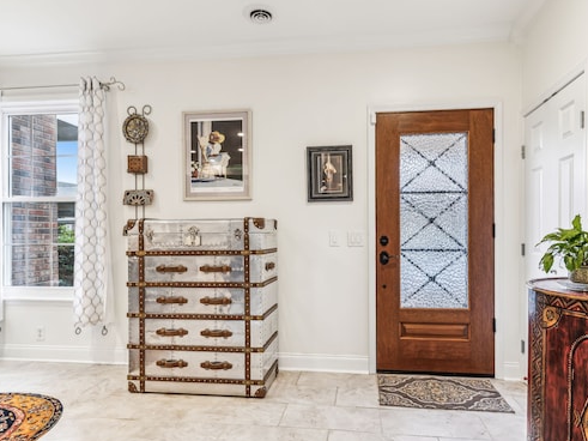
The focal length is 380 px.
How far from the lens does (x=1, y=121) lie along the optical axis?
11.8ft

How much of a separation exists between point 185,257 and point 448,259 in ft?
6.49

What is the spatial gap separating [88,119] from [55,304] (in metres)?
1.64

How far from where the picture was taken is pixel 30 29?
304 cm

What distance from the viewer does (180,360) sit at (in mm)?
2720

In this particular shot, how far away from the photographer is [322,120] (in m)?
3.09

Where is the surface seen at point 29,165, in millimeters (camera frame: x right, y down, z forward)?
(-2405, -492, 3653)

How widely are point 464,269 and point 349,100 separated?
1.61m

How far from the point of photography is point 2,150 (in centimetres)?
361

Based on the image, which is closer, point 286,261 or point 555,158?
point 555,158

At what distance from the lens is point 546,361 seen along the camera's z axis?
1463mm

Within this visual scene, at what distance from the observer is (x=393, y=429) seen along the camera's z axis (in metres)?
2.11

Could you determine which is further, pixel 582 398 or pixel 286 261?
pixel 286 261

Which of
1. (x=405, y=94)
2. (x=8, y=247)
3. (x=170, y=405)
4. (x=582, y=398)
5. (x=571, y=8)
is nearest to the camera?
(x=582, y=398)

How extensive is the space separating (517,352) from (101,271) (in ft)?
11.1

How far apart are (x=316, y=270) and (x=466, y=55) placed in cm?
204

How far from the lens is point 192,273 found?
273cm

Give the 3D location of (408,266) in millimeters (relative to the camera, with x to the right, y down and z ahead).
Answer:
(911, 365, 2938)

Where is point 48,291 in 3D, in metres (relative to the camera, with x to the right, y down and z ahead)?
(-2.19, 0.64, 3.53)

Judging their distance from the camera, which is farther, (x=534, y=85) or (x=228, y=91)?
(x=228, y=91)

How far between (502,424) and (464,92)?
2.32 m

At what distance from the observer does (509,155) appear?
9.23 feet

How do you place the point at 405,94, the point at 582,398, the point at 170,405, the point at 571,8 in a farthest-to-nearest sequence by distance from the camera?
the point at 405,94 > the point at 170,405 > the point at 571,8 > the point at 582,398
